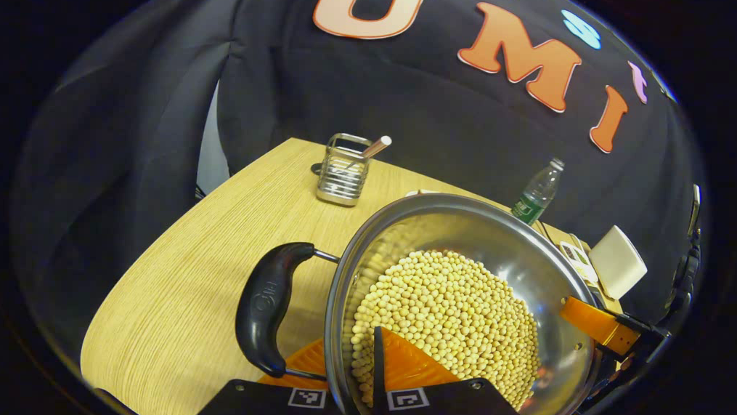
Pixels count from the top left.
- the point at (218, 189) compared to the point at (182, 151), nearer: The point at (218, 189)
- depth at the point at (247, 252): 21.7 cm
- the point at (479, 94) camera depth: 45.3 cm
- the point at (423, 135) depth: 55.3 cm
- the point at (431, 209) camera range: 21.1 cm
